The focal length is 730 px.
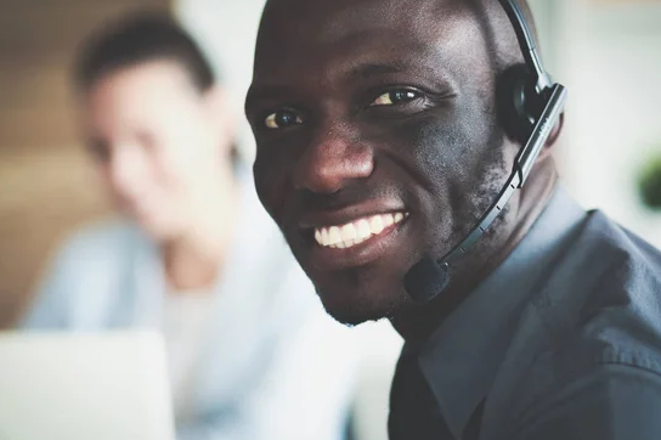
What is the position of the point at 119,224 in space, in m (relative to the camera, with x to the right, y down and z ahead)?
(-0.51, 0.01, 1.75)

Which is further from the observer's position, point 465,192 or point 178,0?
point 178,0

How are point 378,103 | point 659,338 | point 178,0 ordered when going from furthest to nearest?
point 178,0 > point 378,103 > point 659,338

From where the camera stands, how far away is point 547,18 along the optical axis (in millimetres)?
1833

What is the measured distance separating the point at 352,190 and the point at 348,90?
0.23 ft

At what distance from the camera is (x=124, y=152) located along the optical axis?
1.61 m

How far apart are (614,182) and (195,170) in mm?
1021

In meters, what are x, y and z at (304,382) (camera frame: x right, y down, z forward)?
(-0.05, 0.30, 1.34)

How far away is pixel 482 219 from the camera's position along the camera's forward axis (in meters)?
0.51

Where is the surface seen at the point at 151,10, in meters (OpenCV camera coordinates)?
(-0.50, -0.58, 2.02)

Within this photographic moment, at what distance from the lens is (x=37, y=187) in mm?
2044

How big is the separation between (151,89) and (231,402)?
715 mm

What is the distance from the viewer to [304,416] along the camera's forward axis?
4.24 feet

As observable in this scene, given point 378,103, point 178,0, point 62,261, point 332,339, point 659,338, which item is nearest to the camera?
point 659,338

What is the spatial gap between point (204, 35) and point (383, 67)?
1591mm

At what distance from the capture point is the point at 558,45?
1.79 meters

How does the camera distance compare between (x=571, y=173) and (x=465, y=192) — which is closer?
(x=465, y=192)

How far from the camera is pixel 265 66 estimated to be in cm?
54

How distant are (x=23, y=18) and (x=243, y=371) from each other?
125 centimetres

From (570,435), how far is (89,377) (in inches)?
15.8

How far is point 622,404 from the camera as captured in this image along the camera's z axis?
1.31 feet

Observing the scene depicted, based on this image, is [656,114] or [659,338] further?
[656,114]

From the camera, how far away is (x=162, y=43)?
169cm
